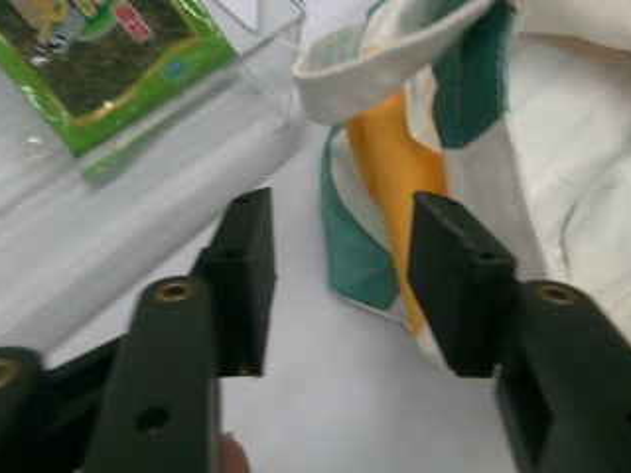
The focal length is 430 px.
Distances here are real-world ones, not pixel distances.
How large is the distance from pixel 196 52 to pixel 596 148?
0.868 ft

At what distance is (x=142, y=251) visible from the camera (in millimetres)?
221

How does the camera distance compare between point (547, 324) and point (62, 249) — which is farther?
point (62, 249)

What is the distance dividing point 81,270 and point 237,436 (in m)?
0.112

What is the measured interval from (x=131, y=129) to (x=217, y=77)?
0.211 ft

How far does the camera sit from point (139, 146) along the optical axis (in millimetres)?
244

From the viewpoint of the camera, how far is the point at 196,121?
256 mm

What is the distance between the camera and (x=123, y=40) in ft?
0.734

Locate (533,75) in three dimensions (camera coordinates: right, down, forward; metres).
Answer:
(0.157, -0.115, 0.307)

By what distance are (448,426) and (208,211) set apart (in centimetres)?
16.6

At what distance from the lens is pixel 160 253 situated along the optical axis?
0.729 feet

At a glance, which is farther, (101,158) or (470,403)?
(101,158)

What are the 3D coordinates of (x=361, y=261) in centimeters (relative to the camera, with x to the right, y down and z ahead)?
(2.3, 1.3, 21.8)

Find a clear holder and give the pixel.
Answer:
[221,109]

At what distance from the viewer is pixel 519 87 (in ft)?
0.987

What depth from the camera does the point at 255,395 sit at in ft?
0.665

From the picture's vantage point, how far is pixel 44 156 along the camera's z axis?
0.768 feet

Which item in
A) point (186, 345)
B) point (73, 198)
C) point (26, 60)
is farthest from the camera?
point (73, 198)
